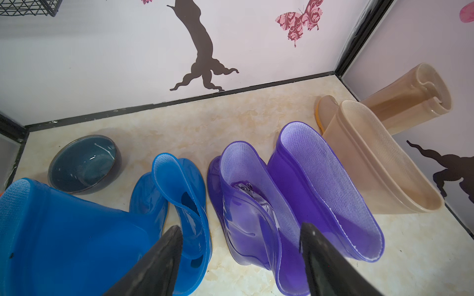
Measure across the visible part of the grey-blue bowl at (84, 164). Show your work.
Real size ~ 14.1 cm
Opposite edges: (70, 142), (97, 191)
Apparent size = sqrt((97 - 70)**2 + (191 - 142)**2) = 56 px
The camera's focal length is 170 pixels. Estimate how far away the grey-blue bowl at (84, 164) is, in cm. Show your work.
Depth = focal length * real size / apparent size = 170 * 14.1 / 56 = 42.8 cm
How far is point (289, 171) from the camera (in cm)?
21.7
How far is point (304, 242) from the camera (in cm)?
9.2
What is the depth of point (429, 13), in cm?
48.2
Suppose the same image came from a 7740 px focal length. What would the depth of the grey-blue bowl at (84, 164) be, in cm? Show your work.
Depth = focal length * real size / apparent size = 7740 * 14.1 / 56 = 1948.8 cm
